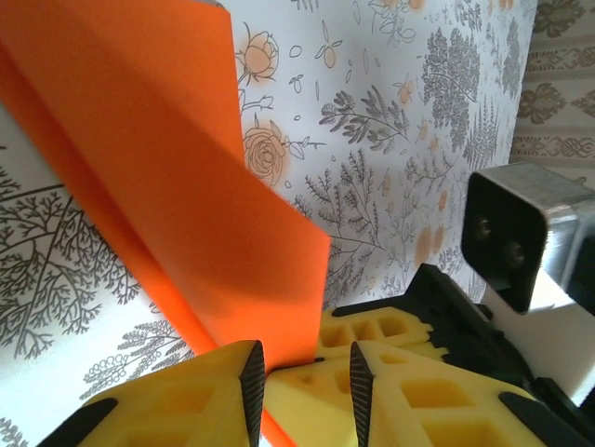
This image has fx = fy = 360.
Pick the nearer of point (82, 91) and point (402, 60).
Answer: Point (82, 91)
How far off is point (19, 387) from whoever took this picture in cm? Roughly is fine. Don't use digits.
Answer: Nine centimetres
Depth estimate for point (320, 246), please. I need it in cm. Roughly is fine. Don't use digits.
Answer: Ten centimetres
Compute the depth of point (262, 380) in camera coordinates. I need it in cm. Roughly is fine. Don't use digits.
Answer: Ten centimetres
